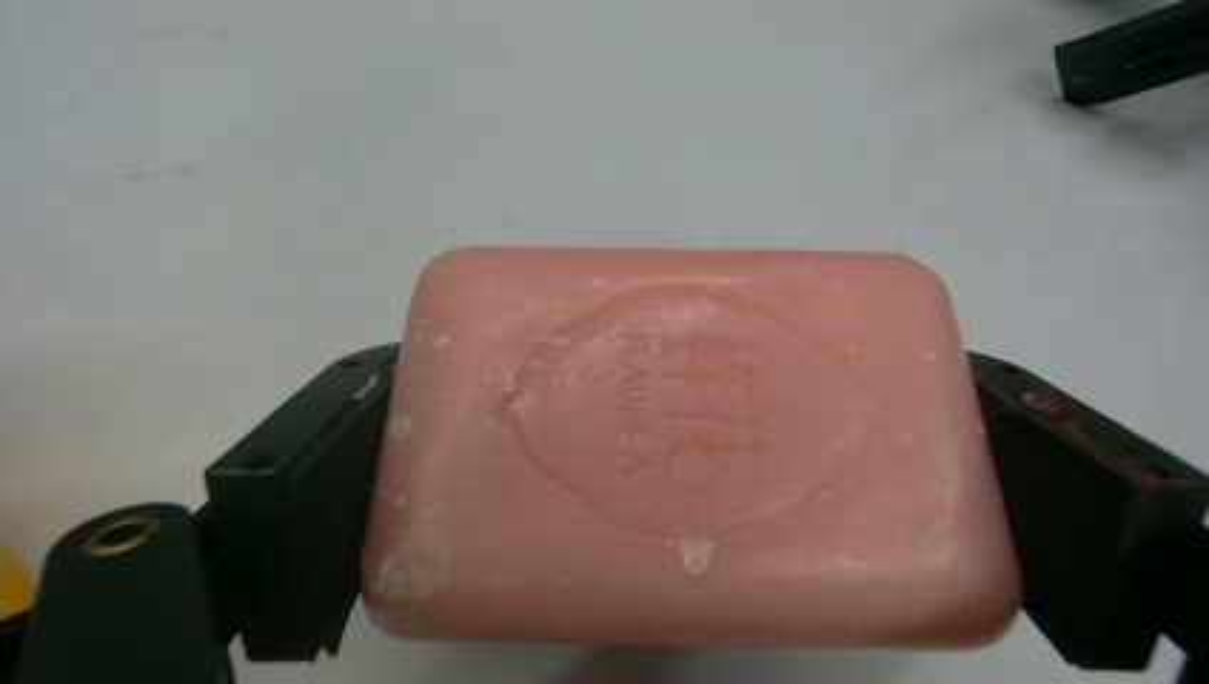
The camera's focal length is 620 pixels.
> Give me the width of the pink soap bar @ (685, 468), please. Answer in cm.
4.8 centimeters
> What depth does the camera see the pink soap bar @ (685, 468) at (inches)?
2.8 inches
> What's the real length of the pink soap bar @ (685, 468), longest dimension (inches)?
2.8 inches
